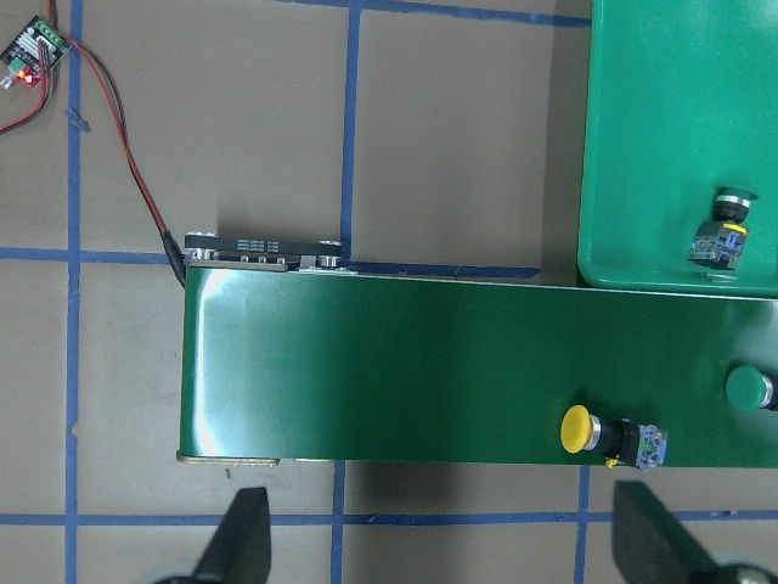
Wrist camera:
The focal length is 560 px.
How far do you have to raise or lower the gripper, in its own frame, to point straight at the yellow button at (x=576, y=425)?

Down 8.2 cm.

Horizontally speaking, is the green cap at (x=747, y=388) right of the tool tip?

Yes.

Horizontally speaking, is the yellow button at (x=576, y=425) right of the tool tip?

Yes.

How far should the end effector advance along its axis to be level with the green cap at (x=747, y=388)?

30.9 cm.

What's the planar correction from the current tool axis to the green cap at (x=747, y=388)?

Right 28.2 cm; down 5.7 cm.

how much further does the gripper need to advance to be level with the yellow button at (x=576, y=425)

29.0 cm.

